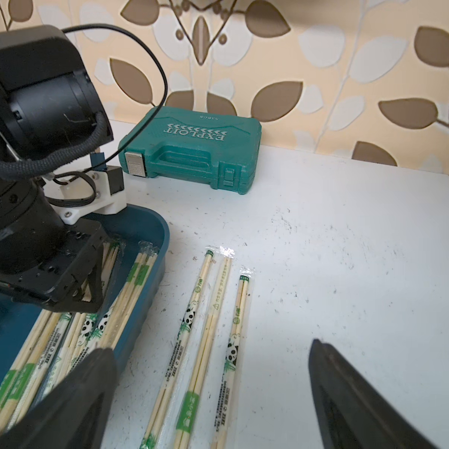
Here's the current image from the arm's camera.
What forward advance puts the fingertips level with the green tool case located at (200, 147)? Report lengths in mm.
Along the gripper's pointing direction, the green tool case located at (200, 147) lies ahead of the fingertips by 400 mm.

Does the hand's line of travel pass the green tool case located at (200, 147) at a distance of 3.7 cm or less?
Yep

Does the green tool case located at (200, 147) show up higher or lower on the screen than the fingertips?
The green tool case located at (200, 147) is higher in the image.

